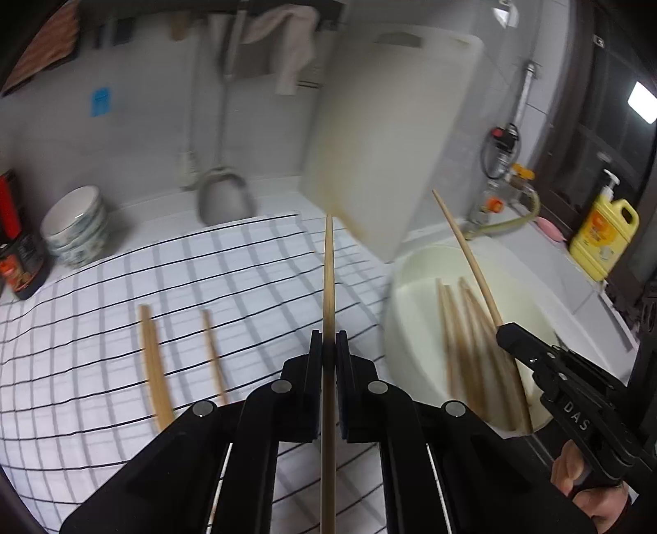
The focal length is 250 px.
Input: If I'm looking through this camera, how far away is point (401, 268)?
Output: Roughly 28.4 cm.
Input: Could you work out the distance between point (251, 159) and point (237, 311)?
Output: Roughly 31.2 cm.
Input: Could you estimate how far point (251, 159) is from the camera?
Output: Roughly 43.9 cm.
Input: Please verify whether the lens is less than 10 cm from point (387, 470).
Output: Yes.
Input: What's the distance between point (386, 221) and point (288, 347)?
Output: Roughly 24.9 cm.
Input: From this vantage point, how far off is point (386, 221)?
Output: Roughly 39.1 cm.
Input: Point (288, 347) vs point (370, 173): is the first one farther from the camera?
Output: No.
